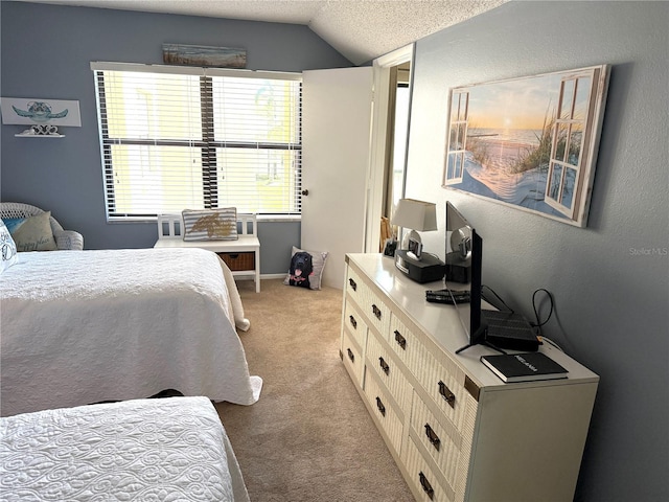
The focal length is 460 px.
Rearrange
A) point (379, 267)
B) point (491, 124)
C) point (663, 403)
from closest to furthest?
point (663, 403) → point (491, 124) → point (379, 267)

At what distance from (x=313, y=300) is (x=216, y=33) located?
2531mm

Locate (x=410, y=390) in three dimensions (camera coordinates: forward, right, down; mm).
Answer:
(1979, 329, 607)

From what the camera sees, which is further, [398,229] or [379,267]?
[398,229]

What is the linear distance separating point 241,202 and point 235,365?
2393 mm

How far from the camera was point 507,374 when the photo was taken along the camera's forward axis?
1.47m

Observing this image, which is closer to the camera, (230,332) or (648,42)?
(648,42)

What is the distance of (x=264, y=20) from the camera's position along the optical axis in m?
4.09

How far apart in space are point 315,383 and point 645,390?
1781mm

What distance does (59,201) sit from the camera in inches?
161

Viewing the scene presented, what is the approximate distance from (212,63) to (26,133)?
5.48 feet

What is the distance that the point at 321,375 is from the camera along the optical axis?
2873 mm

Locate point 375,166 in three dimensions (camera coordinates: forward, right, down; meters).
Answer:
(4.20, 0.38, -0.78)

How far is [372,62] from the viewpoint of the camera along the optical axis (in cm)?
407

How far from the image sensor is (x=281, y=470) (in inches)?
82.1

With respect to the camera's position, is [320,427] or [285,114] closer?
[320,427]

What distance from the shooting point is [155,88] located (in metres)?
4.13

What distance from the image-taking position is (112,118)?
4.11m

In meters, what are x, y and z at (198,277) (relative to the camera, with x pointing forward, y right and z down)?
(2.62, -0.79, 0.15)

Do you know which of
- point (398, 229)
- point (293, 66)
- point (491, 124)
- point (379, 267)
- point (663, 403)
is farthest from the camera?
point (293, 66)

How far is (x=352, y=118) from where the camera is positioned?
4.12 metres

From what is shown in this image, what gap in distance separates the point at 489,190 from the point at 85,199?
358 centimetres

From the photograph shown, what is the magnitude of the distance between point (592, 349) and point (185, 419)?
142cm
